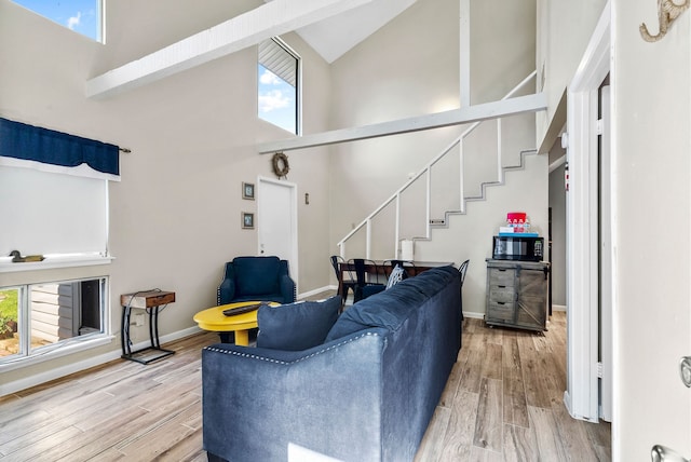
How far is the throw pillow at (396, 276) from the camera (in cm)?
377.3
